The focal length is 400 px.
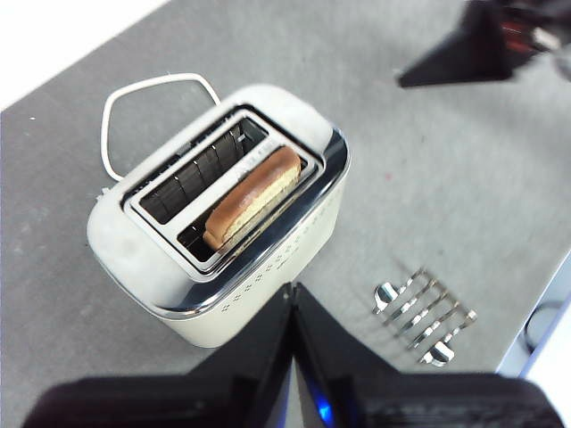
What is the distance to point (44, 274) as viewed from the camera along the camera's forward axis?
52.7 cm

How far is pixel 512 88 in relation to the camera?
67.3 cm

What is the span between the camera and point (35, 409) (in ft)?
0.17

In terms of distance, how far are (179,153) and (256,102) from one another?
96 millimetres

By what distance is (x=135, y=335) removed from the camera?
0.49 metres

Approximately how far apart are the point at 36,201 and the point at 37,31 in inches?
9.89

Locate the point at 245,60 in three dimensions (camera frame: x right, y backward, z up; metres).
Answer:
(-0.079, -0.691, 0.263)

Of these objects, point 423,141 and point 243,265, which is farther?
point 423,141

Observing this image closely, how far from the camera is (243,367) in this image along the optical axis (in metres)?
0.08

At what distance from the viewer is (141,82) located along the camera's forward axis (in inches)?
26.13

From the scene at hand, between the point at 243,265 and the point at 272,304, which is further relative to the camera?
the point at 243,265

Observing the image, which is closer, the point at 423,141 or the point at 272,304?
the point at 272,304

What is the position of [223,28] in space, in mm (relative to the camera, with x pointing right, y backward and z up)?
(-122, -723, 332)

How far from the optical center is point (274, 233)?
35.9cm

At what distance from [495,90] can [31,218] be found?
73.4 centimetres

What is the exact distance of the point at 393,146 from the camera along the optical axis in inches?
24.44
